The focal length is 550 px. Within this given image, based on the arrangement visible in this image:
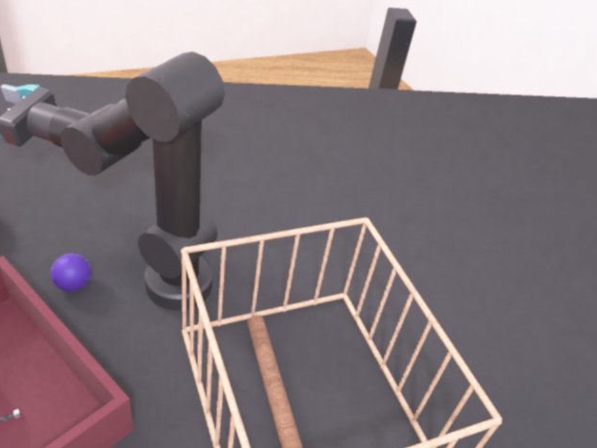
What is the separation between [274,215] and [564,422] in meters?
0.57

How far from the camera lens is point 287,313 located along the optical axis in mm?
865

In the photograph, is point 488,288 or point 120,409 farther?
point 488,288

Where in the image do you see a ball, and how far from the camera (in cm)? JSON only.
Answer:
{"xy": [70, 273], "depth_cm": 80.4}

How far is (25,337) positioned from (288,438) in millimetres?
390

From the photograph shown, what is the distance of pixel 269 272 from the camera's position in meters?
0.92

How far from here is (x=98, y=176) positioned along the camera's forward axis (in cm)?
104.5

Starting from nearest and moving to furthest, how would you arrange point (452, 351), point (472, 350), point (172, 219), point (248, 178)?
point (452, 351), point (172, 219), point (472, 350), point (248, 178)

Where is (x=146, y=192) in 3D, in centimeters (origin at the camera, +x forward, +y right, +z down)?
(103.1, -28.3, -5.9)

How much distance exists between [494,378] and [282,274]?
0.37m

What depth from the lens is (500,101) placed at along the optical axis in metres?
1.50

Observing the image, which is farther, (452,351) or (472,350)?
(472,350)

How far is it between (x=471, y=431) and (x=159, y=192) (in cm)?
46.3

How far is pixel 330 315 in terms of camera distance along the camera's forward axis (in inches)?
34.42

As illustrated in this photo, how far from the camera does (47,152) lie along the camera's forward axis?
107.8 centimetres

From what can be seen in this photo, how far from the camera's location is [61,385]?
0.72 m

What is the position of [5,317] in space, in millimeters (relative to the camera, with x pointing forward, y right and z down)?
(788, -417, 133)

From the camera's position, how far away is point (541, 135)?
1387mm
